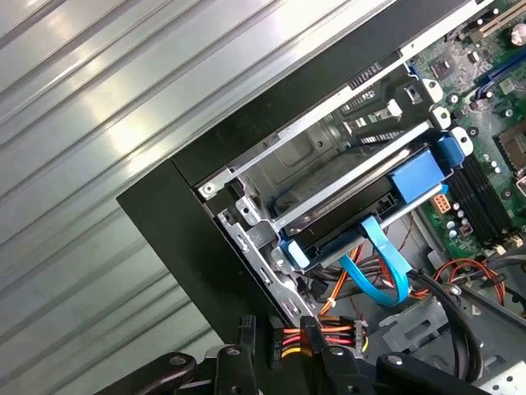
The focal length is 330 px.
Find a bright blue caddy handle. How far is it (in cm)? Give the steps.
Location: (414, 174)
Opposite edges: (397, 189), (437, 163)
Size in pixels = √((437 - 397)² + (189 - 163)²) = 48 px
Actual size ≈ 2.7 cm
Depth = focal length · actual size / size in pixels = 330 · 2.7 / 48 = 18.6 cm
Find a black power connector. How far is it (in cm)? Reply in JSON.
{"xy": [358, 338], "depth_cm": 17.7}
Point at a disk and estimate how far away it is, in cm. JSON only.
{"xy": [352, 222], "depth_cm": 19.1}
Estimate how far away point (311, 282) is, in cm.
29.1
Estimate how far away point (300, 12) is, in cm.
32.1
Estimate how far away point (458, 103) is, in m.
0.319
